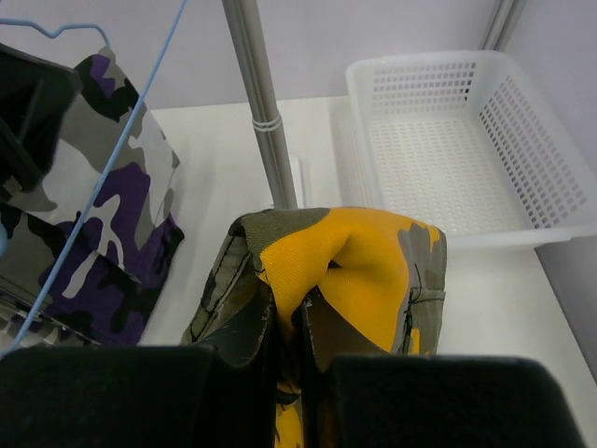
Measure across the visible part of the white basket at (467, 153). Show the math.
Actual size ≈ 27.2 cm
Edges: (356, 151), (577, 148)
Size in the image = √((577 - 356)² + (151 - 148)²) = 221 px
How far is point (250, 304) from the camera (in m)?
0.105
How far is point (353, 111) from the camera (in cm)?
51.3
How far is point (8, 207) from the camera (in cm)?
27.3
